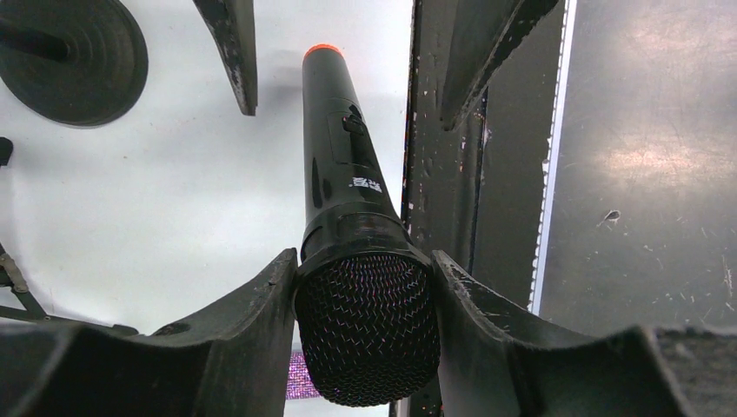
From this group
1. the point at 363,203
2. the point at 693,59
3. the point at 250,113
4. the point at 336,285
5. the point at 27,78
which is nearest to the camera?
the point at 336,285

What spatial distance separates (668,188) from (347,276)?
1.176 feet

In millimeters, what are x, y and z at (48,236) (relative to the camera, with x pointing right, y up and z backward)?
(-281, -24, -322)

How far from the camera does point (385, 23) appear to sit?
304 millimetres

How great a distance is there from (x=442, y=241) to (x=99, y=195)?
30.1cm

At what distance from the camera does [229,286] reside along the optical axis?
1.109 feet

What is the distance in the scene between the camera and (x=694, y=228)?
1.128ft

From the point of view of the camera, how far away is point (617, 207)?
1.105ft

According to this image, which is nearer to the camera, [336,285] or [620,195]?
[336,285]

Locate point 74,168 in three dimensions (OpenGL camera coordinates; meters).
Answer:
(-0.251, 0.034, -0.313)

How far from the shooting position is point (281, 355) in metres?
0.11

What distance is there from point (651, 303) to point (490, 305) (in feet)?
1.20

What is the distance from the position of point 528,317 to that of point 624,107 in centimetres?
32.4

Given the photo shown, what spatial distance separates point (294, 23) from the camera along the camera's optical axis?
30.1cm

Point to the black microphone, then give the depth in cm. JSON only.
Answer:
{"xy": [348, 166], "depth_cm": 15.3}

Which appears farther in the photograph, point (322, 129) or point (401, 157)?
point (401, 157)

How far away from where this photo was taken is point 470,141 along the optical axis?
321 mm

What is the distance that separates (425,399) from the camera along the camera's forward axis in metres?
0.36
